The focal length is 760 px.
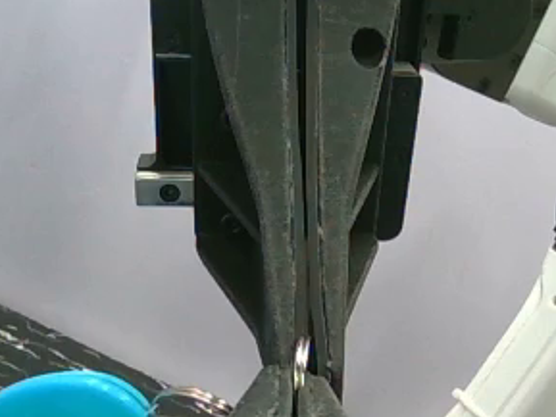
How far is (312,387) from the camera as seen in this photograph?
0.13m

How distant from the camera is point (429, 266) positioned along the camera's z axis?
781mm

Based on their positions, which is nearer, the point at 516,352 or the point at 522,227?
the point at 516,352

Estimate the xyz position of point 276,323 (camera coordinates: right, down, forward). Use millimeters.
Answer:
(0, 23, 151)

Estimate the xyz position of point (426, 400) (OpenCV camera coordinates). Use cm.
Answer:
(16.2, 21.0, 80.4)

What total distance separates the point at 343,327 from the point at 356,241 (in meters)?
0.06

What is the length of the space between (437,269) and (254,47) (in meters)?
0.64

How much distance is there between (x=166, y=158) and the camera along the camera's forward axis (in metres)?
0.22

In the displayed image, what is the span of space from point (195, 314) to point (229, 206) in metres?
0.65

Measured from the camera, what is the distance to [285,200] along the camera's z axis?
15.9cm

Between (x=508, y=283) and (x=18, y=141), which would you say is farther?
(x=18, y=141)

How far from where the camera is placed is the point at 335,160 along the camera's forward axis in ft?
0.54

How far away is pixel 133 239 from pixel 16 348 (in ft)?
0.55

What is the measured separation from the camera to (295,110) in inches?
6.61

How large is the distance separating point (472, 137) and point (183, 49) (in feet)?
1.96

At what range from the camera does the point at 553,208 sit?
2.462 feet

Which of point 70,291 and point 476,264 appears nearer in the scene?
point 476,264

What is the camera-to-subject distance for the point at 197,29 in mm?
193

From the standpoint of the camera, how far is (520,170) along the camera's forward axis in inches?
29.54

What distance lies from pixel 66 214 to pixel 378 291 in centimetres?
34.8

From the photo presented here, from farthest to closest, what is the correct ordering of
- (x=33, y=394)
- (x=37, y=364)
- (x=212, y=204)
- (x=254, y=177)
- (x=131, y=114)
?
(x=131, y=114) > (x=37, y=364) > (x=212, y=204) > (x=254, y=177) > (x=33, y=394)

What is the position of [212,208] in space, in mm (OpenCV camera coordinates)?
(-18, 0, 206)

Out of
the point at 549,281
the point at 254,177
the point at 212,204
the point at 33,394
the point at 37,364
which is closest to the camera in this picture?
the point at 33,394
